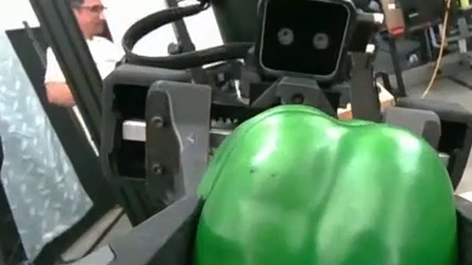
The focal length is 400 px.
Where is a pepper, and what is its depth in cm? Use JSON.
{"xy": [327, 243], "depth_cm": 7.8}
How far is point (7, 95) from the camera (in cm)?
269.3
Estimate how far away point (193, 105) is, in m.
0.17
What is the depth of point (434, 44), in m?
4.53
